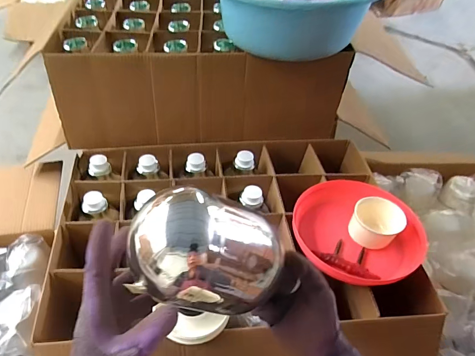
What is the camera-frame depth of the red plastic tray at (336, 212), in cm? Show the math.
Opposite edges: (292, 232), (426, 233)
Physical span across the line of sight ≈ 25.3 cm
Span in pixels = √((426 - 292)² + (233 - 232)²) = 134 px
Focal length ≈ 340 px
Depth = focal length · physical span / span in pixels = 340 · 25.3 / 134 = 64.2 cm
